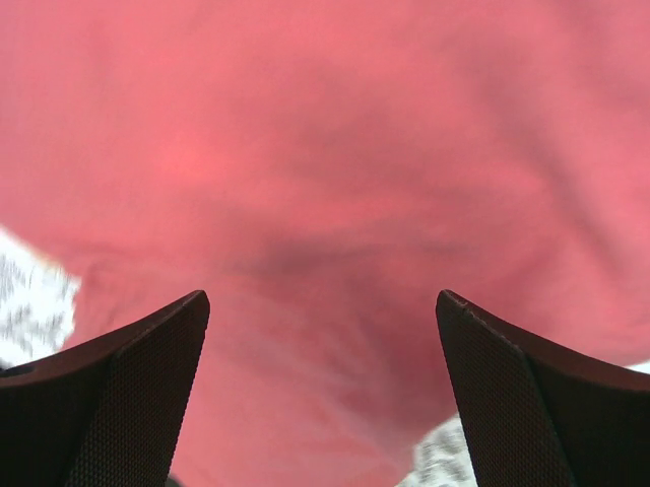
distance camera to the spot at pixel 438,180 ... 169 mm
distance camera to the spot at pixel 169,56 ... 185 mm
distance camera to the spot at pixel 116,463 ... 84 mm
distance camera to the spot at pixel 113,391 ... 83 mm
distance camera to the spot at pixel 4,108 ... 218 mm
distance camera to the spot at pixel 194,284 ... 216 mm
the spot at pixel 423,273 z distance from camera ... 181 mm
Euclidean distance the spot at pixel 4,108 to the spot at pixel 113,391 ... 218 mm
